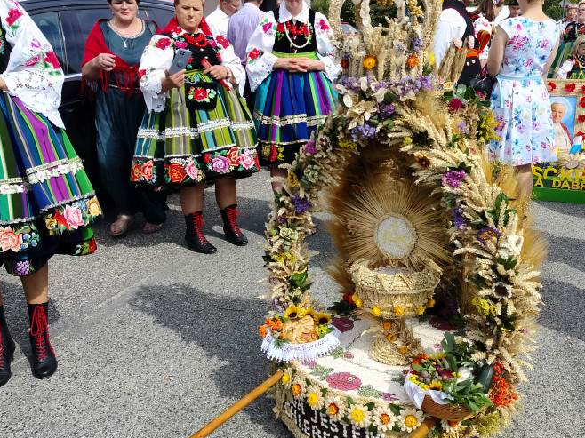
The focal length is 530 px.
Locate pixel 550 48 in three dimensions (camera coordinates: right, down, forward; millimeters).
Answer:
(1847, -1221, 3628)

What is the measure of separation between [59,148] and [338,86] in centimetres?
159

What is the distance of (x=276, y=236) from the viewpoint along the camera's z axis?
2461mm

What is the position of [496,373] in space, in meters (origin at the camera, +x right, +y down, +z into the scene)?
(0.78, 0.59, 1.99)

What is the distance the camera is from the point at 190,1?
160 inches

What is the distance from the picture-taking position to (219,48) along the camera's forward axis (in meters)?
4.35

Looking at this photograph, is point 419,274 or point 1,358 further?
point 1,358

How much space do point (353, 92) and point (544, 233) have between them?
337 centimetres

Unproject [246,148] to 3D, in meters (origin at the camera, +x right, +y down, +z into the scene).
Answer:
(-0.37, -0.59, 4.44)

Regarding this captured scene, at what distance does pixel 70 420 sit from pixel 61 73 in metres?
1.76

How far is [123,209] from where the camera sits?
4.95 m

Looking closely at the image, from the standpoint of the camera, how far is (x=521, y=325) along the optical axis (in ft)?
6.31

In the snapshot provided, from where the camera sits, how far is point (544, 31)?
3.53 metres

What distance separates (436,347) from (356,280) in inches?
18.9

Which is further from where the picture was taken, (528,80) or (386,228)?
(528,80)

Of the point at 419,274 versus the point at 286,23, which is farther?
the point at 286,23

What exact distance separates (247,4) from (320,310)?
4319 millimetres

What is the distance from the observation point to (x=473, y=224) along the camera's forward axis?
1.94 metres

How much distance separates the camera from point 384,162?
2303 millimetres

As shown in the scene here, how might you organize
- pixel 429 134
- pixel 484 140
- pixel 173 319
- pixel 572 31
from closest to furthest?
pixel 429 134 < pixel 484 140 < pixel 173 319 < pixel 572 31

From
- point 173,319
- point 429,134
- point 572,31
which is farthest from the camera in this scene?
point 572,31

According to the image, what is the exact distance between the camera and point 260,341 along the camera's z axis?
3.21 meters

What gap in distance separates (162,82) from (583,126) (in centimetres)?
442
